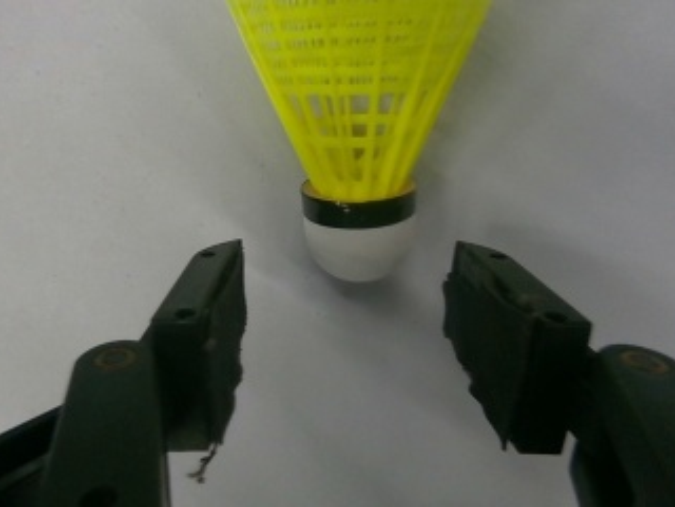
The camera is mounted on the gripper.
The direct distance between the yellow shuttlecock seen at (x=359, y=127) and point (x=216, y=53) works out to 5.3 cm.
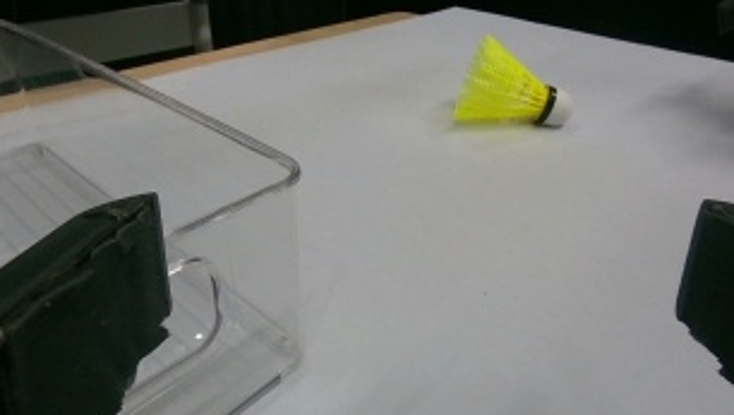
The direct distance between point (x=274, y=284) and point (x=504, y=75) works out to 25.9 cm.
